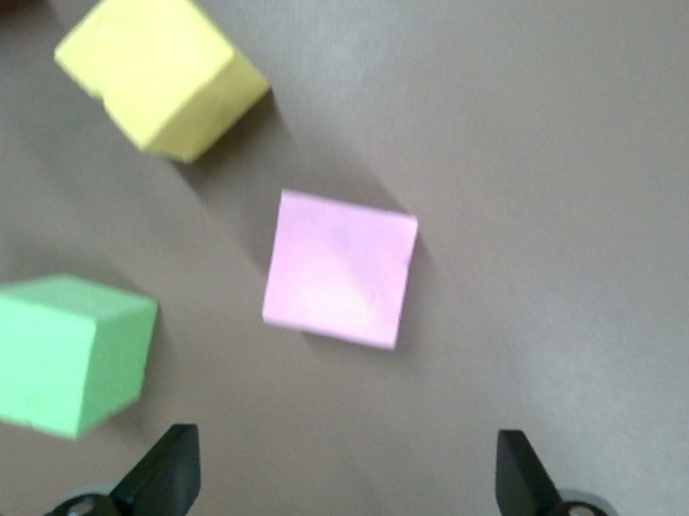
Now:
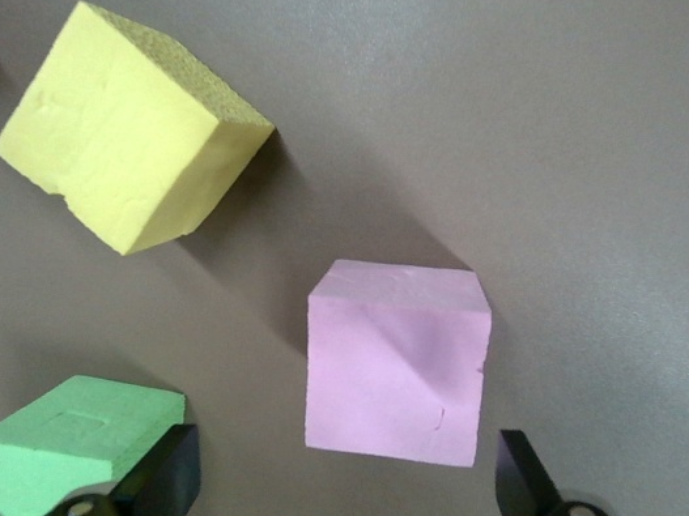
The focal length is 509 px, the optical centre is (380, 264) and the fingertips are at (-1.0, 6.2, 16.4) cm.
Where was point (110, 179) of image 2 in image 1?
[143, 86]
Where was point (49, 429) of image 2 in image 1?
[43, 295]
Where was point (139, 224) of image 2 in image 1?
[159, 123]
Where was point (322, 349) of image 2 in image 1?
[286, 236]
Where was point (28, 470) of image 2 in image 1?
[23, 328]
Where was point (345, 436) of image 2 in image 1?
[296, 312]
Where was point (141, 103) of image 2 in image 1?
[177, 33]
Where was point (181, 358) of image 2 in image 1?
[160, 269]
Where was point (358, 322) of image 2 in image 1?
[317, 217]
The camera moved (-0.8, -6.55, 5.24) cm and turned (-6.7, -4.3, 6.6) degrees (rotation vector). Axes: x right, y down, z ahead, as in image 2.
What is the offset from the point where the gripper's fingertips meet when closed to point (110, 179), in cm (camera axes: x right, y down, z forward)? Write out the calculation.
Same point in image 1: (143, 86)
Lens distortion: small
With the camera's turn undone = (143, 86) rotated by (6.7, 4.3, -6.6) degrees = (156, 51)
Disparity in y = 51 - 179 = -128 px
Pixels from centre = 51 - 264 = -213 px
Depth = (focal length * move down - pixels from centre * move ahead) / disparity = (509 * (-6.55) - (-213) * 5.24) / (-128) = (-3333.95 - (-1116.12)) / (-128) = -2217.83 / (-128) = 17.3 cm
Right of the camera = (x - centre x) * depth / focal length = (110 - 380) * 17.3 / 509 = -9.2 cm
Down from the camera = (y - centre y) * depth / focal length = (179 - 264) * 17.3 / 509 = -2.9 cm
Offset = (right, down, depth) - fingertips = (-9.2, -2.9, 17.3) - (-1.0, 6.2, 16.4) = (-8.2, -9.1, 0.9) cm
Would the fingertips close on that exact spot? no
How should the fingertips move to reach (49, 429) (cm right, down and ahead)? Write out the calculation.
Same point in image 1: (43, 295)
Lens distortion: small
With the camera's turn undone = (43, 295) rotated by (6.7, 4.3, -6.6) degrees = (99, 270)
Disparity in y = 270 - 429 = -159 px
Pixels from centre = 270 - 264 = 6 px
Depth = (focal length * move down - pixels from centre * move ahead) / disparity = (509 * (-6.55) - 6 * 5.24) / (-159) = (-3333.95 - 31.44) / (-159) = -3365.39 / (-159) = 21.2 cm
Right of the camera ≈ -14.0 cm
Down from the camera ≈ 6.9 cm
Offset = (right, down, depth) - fingertips = (-14.0, 6.9, 21.2) - (-1.0, 6.2, 16.4) = (-13.0, 0.7, 4.8) cm
Would the fingertips close on that exact spot? no
